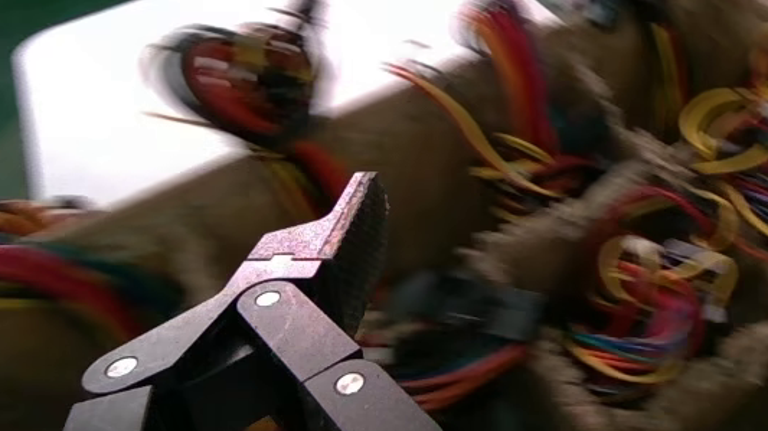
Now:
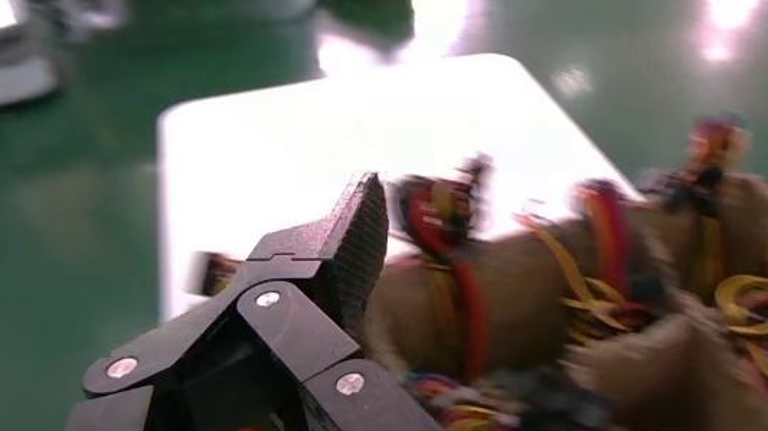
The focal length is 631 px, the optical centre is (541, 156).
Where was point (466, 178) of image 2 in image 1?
[291, 22]
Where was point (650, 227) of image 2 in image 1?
[577, 53]
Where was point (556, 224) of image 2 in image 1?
[440, 70]
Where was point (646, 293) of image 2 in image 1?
[581, 142]
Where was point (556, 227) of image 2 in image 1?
[441, 74]
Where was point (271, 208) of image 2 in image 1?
[162, 133]
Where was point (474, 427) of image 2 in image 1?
hidden
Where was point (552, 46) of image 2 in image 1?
out of view
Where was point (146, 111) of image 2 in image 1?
hidden
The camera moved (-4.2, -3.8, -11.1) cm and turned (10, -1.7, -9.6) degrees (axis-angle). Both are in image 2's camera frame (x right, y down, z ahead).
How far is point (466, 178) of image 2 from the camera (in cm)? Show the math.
In image 1: (291, 22)
Lens distortion: small
Without the rotation = (291, 22) rotated by (-10, 1.7, 9.6) degrees = (334, 98)
Shift in x = 334 - 466 = -132 px
Pixels from centre = 334 - 541 = -207 px
Depth = (focal length * move right - pixels from centre * move ahead) / shift = (631 * (-4.2) - (-207) * (-11.1)) / (-132) = (-2650.2 - 2297.7) / (-132) = -4947.9 / (-132) = 37.5 cm
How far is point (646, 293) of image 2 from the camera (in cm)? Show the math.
In image 1: (581, 142)
Lens distortion: small
Without the rotation = (581, 142) rotated by (-10, 1.7, 9.6) degrees = (593, 261)
Shift in x = 593 - 646 = -53 px
Pixels from centre = 593 - 541 = 52 px
Depth = (focal length * move right - pixels from centre * move ahead) / shift = (631 * (-4.2) - 52 * (-11.1)) / (-53) = (-2650.2 - (-577.2)) / (-53) = -2073 / (-53) = 39.1 cm
